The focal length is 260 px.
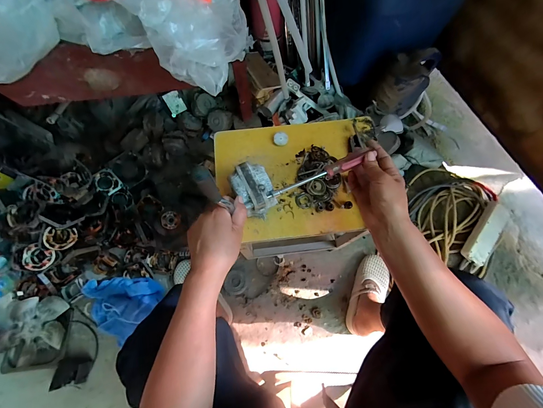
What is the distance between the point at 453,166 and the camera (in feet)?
3.519

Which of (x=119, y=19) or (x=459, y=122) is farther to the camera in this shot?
(x=459, y=122)

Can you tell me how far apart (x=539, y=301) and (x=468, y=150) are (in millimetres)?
574

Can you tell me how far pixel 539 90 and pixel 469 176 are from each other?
1.247 feet

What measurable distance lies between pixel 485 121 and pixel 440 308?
0.870 meters

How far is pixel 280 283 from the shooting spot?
0.867 meters

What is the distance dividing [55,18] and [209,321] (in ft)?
1.306

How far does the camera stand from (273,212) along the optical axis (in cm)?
49.1

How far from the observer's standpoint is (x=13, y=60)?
30.5 centimetres

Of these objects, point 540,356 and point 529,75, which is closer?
point 529,75

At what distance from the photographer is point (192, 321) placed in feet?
1.091

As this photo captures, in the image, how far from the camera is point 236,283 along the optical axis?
33.65 inches

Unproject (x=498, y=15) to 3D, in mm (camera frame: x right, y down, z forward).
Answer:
(641, -533, 741)

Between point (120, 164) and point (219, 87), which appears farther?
point (120, 164)

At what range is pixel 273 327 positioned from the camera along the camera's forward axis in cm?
82.0

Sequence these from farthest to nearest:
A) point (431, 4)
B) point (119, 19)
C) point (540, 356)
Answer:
point (540, 356), point (431, 4), point (119, 19)

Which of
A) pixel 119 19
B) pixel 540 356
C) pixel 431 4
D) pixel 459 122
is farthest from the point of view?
pixel 459 122

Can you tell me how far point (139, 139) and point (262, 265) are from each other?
1.989 feet

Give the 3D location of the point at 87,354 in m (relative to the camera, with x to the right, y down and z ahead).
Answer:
(-0.547, 0.445, 0.779)

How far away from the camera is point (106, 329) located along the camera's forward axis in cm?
77.4

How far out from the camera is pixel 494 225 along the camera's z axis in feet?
2.889

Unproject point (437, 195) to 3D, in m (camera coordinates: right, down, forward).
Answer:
(0.594, -0.030, 0.939)

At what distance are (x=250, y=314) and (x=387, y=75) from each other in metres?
0.886
